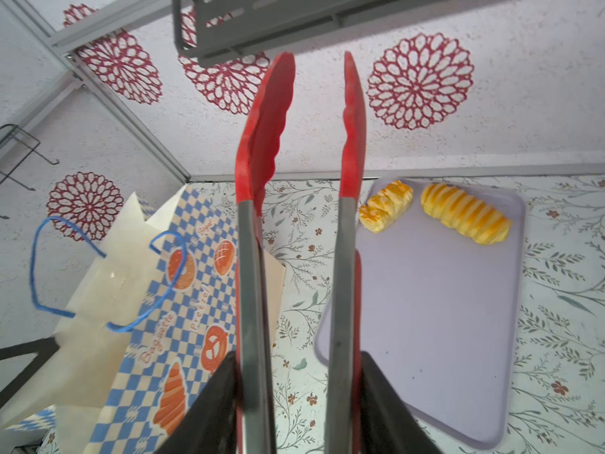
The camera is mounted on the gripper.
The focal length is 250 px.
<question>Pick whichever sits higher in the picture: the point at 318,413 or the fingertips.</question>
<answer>the fingertips</answer>
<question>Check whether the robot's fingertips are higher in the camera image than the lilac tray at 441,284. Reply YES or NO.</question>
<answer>NO</answer>
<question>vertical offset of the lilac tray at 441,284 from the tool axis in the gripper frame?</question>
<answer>down 19.0 centimetres</answer>
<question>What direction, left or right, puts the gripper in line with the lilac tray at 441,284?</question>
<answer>right</answer>
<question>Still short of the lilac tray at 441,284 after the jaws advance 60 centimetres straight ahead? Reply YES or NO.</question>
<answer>NO</answer>
